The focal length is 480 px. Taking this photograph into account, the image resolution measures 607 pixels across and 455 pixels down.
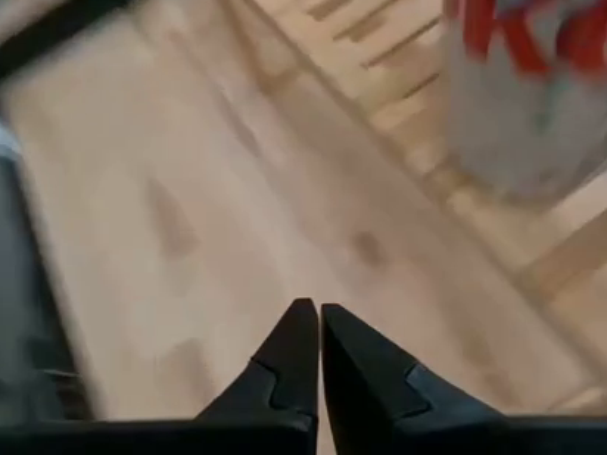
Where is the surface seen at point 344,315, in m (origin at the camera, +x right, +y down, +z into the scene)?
(0.008, 0.018, 0.096)

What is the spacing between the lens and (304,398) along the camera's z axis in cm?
6.3

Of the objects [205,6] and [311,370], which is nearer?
[311,370]

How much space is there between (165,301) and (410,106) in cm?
26.7

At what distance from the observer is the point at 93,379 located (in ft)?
1.244

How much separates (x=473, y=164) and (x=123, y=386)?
1.039 ft

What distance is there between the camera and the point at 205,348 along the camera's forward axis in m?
0.369

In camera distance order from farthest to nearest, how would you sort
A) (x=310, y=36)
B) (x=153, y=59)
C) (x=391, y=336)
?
1. (x=153, y=59)
2. (x=391, y=336)
3. (x=310, y=36)

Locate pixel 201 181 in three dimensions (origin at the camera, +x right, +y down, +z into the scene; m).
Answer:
(-0.095, -0.042, 0.440)

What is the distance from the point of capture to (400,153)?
21.7 cm

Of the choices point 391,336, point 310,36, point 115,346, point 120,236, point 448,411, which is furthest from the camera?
point 120,236

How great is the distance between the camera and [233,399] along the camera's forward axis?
6.2 centimetres

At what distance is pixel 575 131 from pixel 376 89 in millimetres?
101

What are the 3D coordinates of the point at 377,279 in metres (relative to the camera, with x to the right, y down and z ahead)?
(0.055, 0.039, 0.361)

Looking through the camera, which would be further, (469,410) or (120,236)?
(120,236)

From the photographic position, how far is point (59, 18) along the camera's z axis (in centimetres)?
58.1

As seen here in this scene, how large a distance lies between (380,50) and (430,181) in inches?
3.06

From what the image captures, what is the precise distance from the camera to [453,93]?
0.168 m

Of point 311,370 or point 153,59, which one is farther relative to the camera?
point 153,59

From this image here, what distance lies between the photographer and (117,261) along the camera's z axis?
16.67 inches

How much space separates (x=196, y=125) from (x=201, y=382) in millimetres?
247

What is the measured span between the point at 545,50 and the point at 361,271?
257 millimetres

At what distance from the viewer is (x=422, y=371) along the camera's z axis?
72 millimetres
